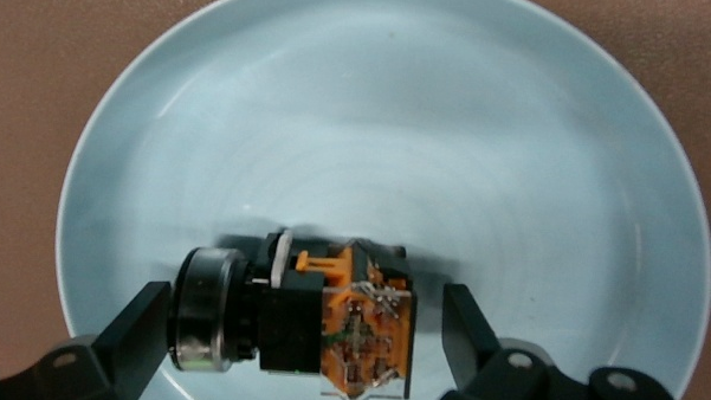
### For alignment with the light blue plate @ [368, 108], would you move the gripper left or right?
right

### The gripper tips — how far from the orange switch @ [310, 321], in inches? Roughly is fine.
2 inches

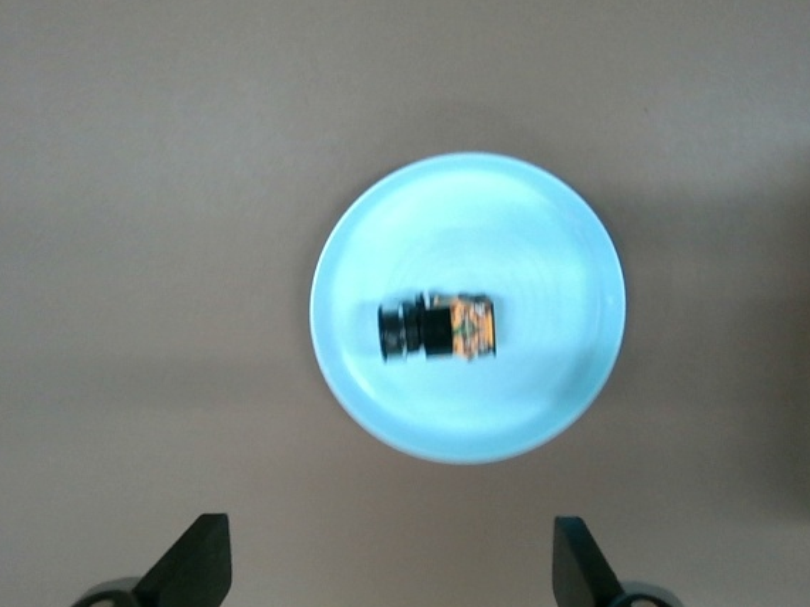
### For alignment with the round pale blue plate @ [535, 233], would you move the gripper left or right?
right

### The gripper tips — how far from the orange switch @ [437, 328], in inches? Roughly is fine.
7 inches

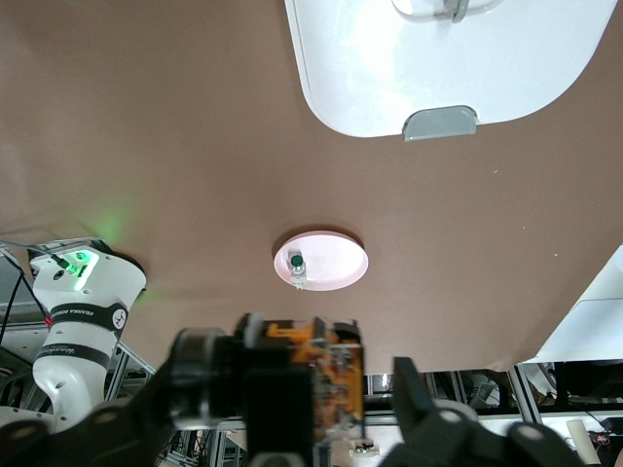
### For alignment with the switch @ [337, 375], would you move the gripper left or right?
right

